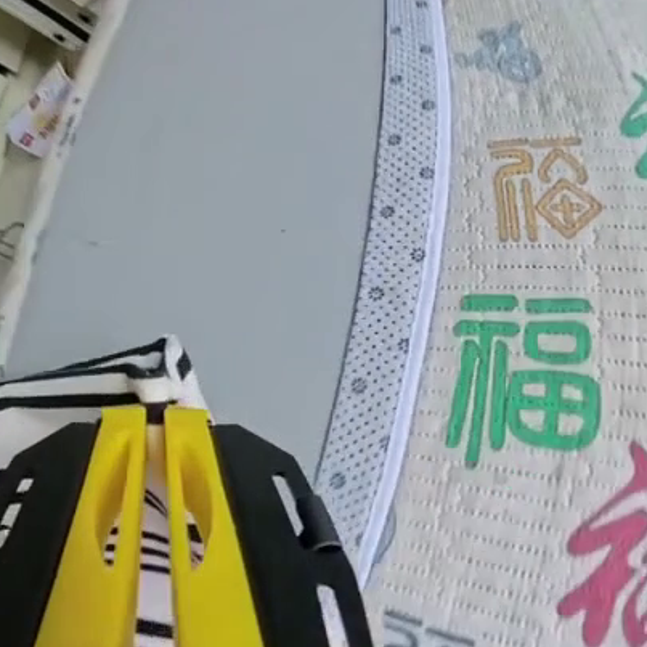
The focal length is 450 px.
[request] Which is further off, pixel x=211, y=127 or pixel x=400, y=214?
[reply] pixel x=211, y=127
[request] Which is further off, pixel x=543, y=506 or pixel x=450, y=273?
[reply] pixel x=450, y=273
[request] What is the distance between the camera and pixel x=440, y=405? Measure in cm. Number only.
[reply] 26.1
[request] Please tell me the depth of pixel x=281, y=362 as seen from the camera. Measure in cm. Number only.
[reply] 30.0
